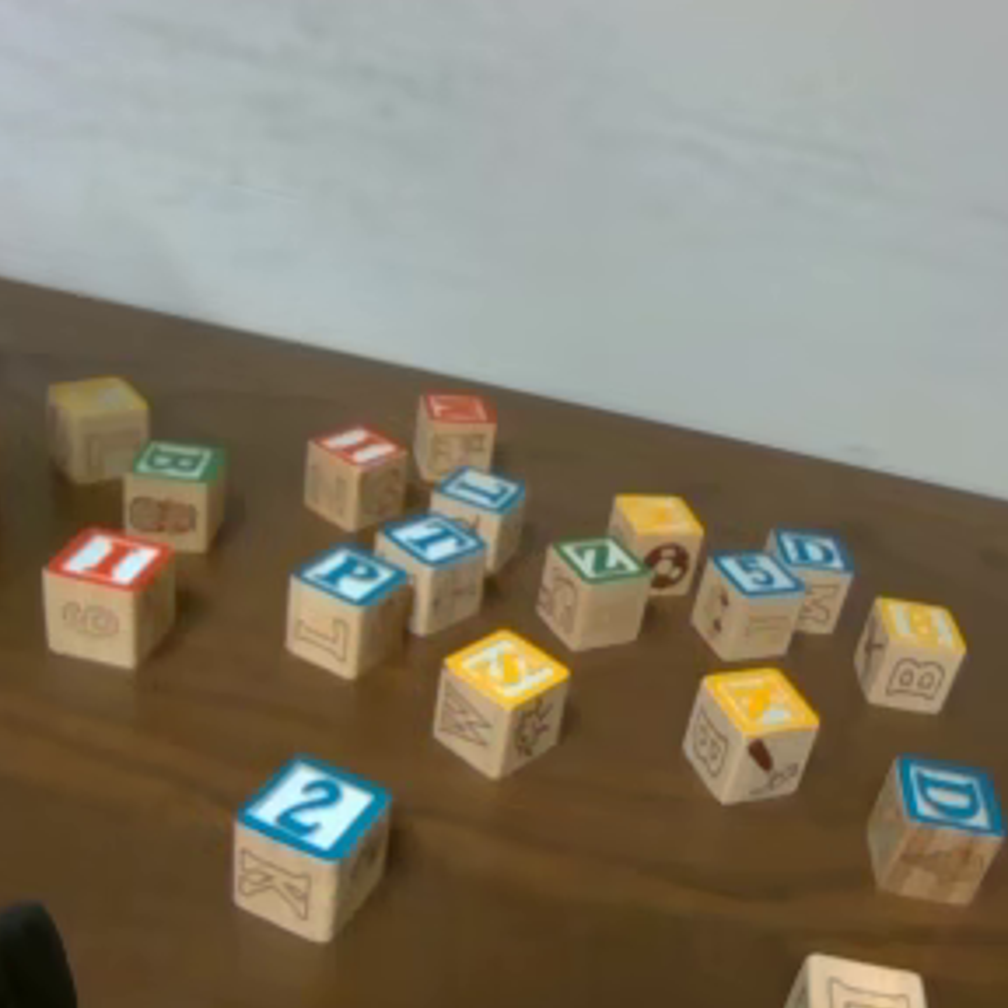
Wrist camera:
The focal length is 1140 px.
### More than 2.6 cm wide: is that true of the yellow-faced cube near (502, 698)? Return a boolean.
True

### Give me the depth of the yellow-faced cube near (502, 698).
Roughly 13.5 in.

